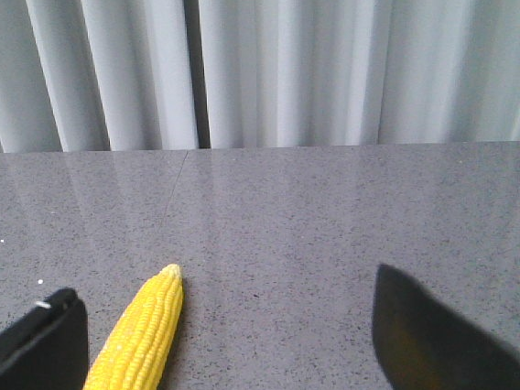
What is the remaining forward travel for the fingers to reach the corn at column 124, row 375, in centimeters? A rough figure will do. 16 centimeters
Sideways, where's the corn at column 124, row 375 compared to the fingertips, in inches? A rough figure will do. left: 3 inches
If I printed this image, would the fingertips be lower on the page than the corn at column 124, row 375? no
